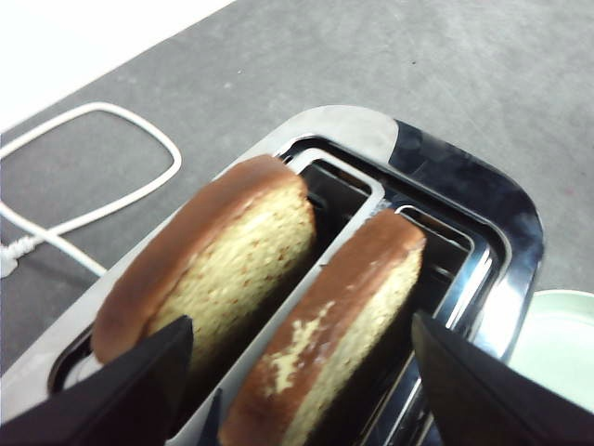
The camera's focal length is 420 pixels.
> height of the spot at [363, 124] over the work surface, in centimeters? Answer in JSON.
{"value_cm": 18.5}
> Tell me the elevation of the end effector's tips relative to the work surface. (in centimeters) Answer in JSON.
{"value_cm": 22.8}
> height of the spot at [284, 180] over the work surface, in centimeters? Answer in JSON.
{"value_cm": 22.1}
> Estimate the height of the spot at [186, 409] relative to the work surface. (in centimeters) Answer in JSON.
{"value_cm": 17.6}
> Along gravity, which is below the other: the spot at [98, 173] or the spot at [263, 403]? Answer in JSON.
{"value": "spot at [98, 173]"}
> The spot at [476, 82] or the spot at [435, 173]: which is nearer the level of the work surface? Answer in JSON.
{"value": "spot at [476, 82]"}
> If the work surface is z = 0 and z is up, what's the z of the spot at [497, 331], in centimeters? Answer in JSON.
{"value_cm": 18.4}
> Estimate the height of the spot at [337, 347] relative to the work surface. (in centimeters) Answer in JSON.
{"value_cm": 22.3}
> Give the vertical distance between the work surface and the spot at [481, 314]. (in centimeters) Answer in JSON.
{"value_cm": 18.5}
